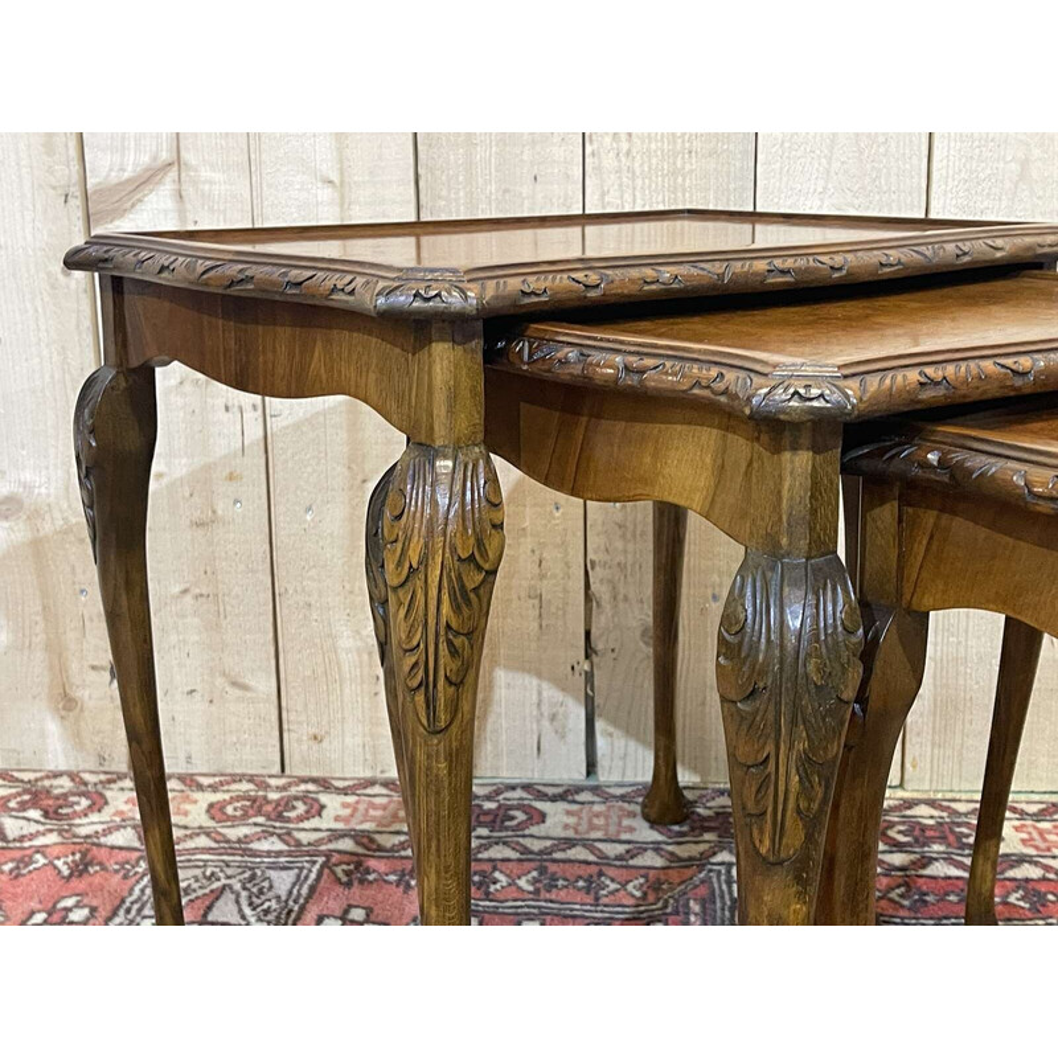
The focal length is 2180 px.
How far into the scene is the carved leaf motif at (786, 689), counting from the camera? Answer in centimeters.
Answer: 100.7cm
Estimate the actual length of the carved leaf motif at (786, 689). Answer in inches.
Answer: 5.5in
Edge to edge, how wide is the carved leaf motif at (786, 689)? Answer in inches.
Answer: 2.5in
